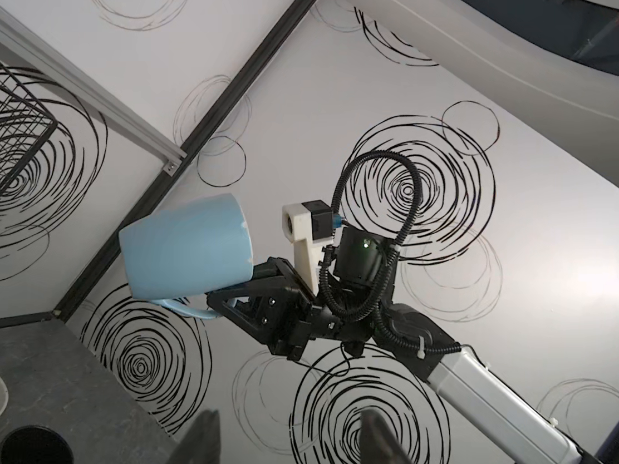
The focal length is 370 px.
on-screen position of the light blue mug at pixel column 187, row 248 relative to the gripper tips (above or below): above
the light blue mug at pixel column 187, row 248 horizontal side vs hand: left
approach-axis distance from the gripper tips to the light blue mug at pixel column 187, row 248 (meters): 0.209
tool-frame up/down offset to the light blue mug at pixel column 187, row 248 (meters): 0.080 down
